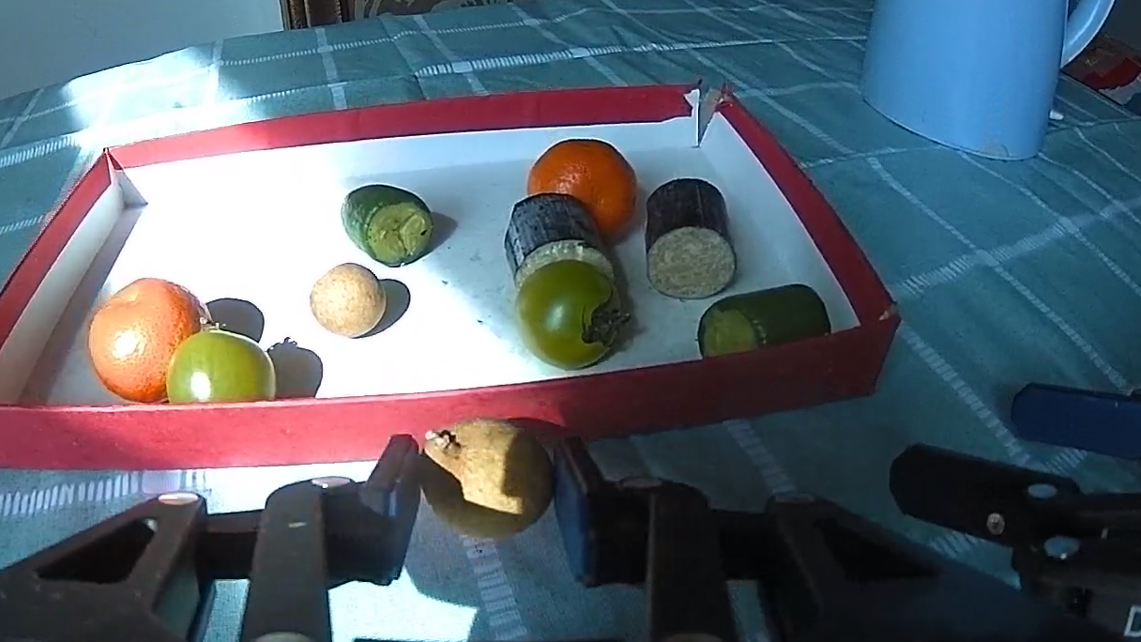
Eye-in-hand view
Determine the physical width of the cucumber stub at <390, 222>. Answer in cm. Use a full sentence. In reality, the cucumber stub at <390, 222> is 3.5 cm wide.
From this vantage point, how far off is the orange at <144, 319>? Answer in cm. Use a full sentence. The depth of the orange at <144, 319> is 20.5 cm.
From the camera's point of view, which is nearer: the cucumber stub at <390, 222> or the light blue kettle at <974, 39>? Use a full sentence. Depth-wise, of the cucumber stub at <390, 222> and the light blue kettle at <974, 39>, the nearer is the cucumber stub.
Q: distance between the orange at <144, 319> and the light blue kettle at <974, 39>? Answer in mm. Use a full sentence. The estimated distance from the light blue kettle at <974, 39> to the orange at <144, 319> is 460 mm.
